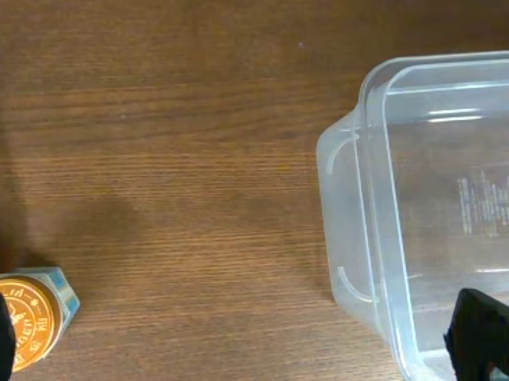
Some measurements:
Query: If the hand keeps moving straight where it points, how far until the fingertips are level with the container at 34,288? Roughly is fine. Use a full sentence.
Result: Along the gripper's pointing direction, the container at 34,288 lies ahead of the fingertips by 77 millimetres.
Query: Estimate how far the container at 34,288 sits to the left or right of the gripper tips. Roughly is fine. Use a full sentence.
Result: With respect to the gripper tips, the lateral displacement of the container at 34,288 is 86 millimetres left.
